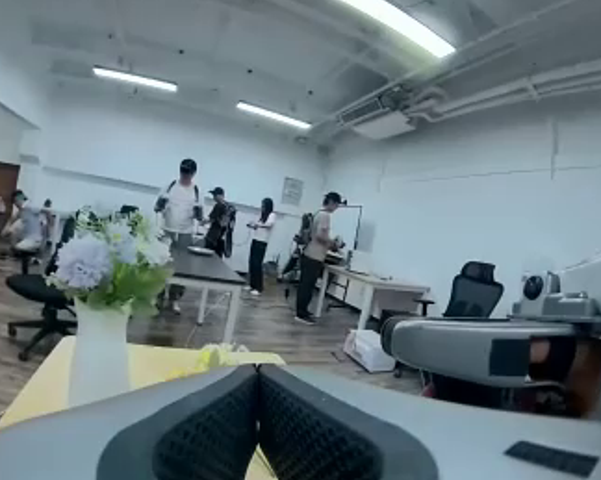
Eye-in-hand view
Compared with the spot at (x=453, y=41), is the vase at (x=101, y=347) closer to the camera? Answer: yep
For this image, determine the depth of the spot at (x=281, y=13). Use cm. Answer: roughly 287.9 centimeters
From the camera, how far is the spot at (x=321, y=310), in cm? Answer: roughly 458.3 centimeters
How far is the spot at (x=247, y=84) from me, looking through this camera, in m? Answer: roughly 4.690 meters
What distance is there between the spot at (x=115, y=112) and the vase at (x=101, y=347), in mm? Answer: roughly 6230 millimeters
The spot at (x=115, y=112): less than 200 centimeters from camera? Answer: nope
